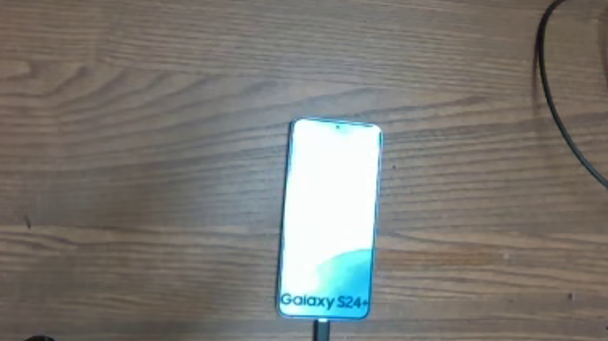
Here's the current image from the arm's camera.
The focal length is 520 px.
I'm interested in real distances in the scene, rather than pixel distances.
- the spot at pixel (452, 198) distance from the spot at pixel (68, 148): 31.0 cm
- camera depth of the spot at pixel (494, 306): 44.2 cm
- distance from camera to the spot at pixel (68, 148): 39.5 cm
- estimated depth of the spot at pixel (388, 213): 43.3 cm
- range to the spot at pixel (575, 134): 47.0 cm
- the spot at pixel (452, 198) distance to camera: 44.4 cm
- point-to-point distance the spot at pixel (494, 306)–the spot at pixel (134, 61): 35.8 cm
